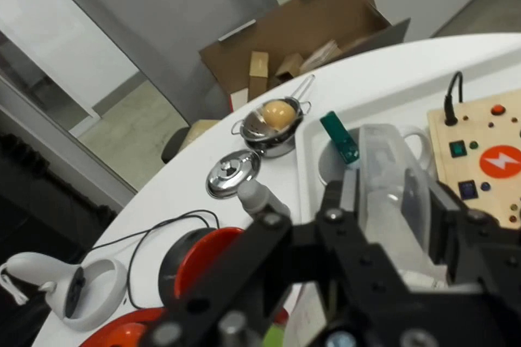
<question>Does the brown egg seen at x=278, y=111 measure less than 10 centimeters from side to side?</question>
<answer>yep</answer>
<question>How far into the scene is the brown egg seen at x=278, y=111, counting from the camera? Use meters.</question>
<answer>about 0.617 meters</answer>
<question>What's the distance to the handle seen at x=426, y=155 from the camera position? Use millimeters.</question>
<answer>about 473 millimeters</answer>
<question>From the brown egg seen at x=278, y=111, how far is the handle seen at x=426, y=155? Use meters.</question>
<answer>about 0.244 meters</answer>
